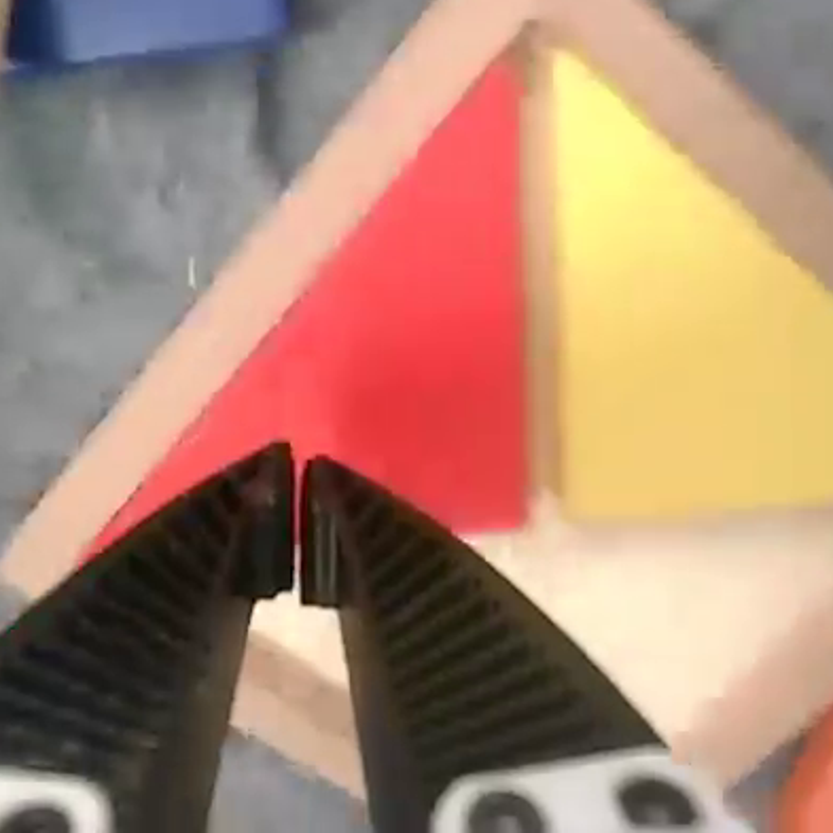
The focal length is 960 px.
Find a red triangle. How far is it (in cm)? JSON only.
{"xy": [388, 371], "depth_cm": 13.4}
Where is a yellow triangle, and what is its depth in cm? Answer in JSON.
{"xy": [723, 386], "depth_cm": 13.6}
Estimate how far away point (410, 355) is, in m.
0.134
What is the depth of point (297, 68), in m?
0.127
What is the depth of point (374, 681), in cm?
8.9
